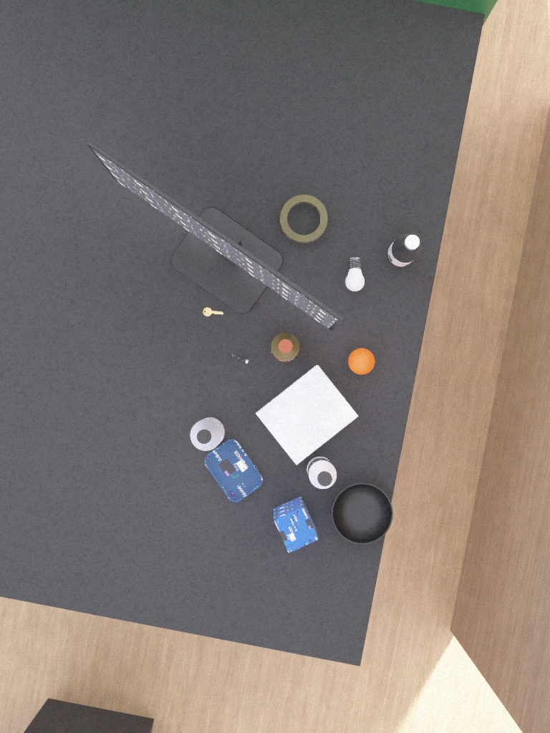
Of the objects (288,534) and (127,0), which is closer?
(288,534)

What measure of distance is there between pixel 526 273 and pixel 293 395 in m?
0.968

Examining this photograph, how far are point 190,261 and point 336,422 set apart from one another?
495 millimetres

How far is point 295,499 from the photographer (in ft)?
7.761

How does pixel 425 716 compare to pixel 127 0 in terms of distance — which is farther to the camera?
pixel 425 716

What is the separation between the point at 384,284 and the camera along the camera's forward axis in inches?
93.92

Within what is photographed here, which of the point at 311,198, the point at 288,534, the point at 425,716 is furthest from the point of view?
the point at 425,716

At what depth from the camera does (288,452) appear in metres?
2.291

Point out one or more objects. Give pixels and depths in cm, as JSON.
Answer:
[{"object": "bowl", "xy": [362, 513], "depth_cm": 237.4}, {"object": "monitor", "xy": [213, 263], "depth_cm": 237.6}]

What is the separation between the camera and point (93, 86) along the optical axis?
7.847ft

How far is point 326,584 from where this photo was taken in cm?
237.5

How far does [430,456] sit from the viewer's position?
119.06 inches

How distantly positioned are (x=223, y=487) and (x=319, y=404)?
30.0cm

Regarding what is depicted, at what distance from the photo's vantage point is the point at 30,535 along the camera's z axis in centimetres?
237.7

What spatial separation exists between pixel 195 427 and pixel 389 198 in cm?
69.3

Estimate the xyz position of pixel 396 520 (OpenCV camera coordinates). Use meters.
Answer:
(0.352, 0.445, 3.021)

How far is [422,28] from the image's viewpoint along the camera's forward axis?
2.394 metres

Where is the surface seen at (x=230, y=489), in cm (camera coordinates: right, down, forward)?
(-10.2, 28.1, 237.5)
